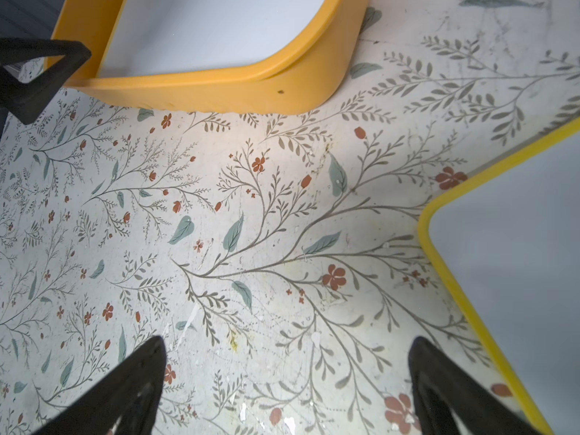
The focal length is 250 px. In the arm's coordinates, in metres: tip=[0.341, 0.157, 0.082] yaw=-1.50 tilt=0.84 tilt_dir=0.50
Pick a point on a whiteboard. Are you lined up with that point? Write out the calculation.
Whiteboard: at (543, 240)
Spot straight below the gripper: (339, 327)
Error right in the image ≈ 0.108 m
Error up in the image ≈ 0.045 m
Image right, in the arm's axes = (cos(yaw), sin(yaw)) = (cos(-1.50), sin(-1.50)) = (0.071, -0.997)
Image up, in the arm's axes = (-sin(yaw), cos(yaw)) = (0.997, 0.071)
Move = error right × image right + error up × image up = 0.108 × (0.071, -0.997) + 0.045 × (0.997, 0.071) = (0.053, -0.104) m
Target = tip + move = (0.341, 0.157) + (0.053, -0.104) = (0.394, 0.053) m
Length of the move = √(0.053² + (-0.104)²) = 0.117 m
Lined up (within 0.02 m)? 0.117 ≥ 0.02, so no
